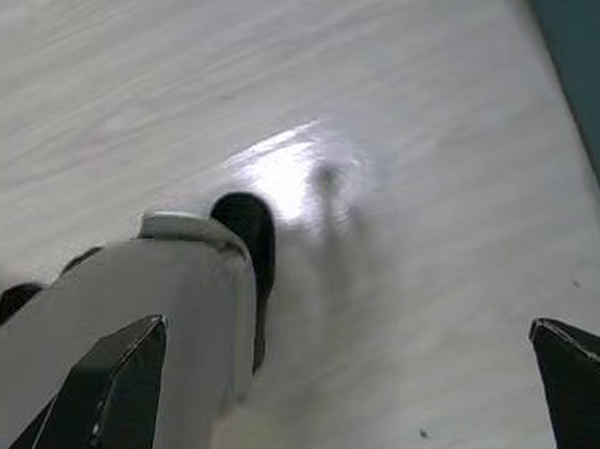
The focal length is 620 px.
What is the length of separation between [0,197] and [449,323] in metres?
0.484

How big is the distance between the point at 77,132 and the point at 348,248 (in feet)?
0.994

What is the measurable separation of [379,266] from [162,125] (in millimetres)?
266

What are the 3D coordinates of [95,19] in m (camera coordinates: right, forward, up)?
(-0.208, 0.641, 0.208)

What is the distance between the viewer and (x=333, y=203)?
642 mm

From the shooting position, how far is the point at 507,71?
643mm

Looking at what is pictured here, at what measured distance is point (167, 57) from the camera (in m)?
0.640

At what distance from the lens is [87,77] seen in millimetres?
639

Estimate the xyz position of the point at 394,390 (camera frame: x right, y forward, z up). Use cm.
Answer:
(10.1, 65.1, -17.7)

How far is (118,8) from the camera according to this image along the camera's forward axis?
2.104ft

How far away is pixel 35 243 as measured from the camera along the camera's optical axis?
0.637m

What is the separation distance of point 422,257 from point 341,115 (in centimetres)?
16.9

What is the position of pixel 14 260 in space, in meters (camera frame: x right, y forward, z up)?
(-0.295, 0.637, -0.037)

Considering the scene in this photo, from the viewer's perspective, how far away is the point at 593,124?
57.5 cm

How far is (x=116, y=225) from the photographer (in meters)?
0.638

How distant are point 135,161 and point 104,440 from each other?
586mm

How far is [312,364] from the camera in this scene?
0.648m

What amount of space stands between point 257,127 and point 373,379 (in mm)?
291
